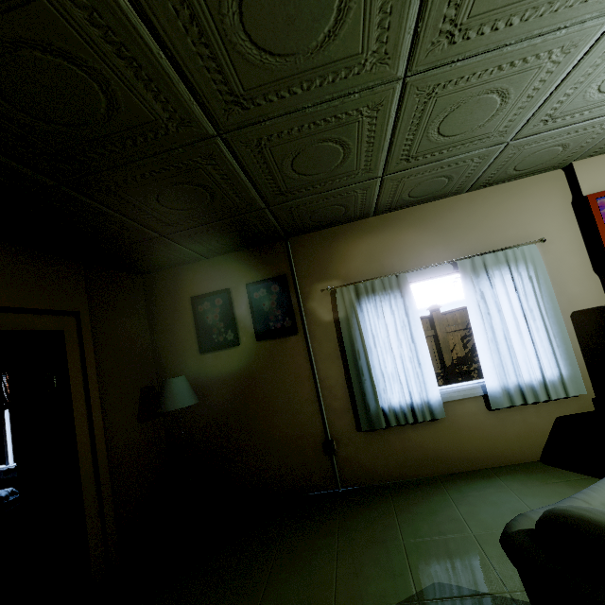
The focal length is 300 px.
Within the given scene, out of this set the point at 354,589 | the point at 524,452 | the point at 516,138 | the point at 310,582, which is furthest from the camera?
the point at 524,452

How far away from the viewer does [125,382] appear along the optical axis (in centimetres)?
313

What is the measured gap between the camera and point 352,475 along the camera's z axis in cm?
320

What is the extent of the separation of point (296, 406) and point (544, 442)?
2.48 metres

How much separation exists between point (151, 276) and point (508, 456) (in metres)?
4.39

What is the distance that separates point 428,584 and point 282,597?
94cm

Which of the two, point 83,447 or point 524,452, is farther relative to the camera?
point 524,452

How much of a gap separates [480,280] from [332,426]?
86.4 inches

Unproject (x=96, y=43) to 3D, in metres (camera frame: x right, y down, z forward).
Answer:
(-0.73, -0.92, 1.08)

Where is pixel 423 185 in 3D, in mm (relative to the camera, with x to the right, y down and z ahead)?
(1151, -1106, 2865)

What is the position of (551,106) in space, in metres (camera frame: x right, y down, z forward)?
(1.67, -1.32, 2.03)

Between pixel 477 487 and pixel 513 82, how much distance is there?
3119 millimetres

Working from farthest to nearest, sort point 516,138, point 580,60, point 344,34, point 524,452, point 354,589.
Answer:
point 524,452, point 516,138, point 354,589, point 580,60, point 344,34

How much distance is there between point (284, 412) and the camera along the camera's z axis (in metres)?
3.36

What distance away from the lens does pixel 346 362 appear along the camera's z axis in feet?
10.9

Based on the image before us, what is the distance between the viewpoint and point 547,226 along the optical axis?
10.3 ft

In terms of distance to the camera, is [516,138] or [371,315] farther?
[371,315]

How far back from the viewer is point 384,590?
189cm

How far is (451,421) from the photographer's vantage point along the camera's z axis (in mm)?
3104

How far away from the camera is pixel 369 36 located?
1.27 meters

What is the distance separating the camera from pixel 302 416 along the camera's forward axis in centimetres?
333

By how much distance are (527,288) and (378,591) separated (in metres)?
2.89

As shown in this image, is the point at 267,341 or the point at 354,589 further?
the point at 267,341
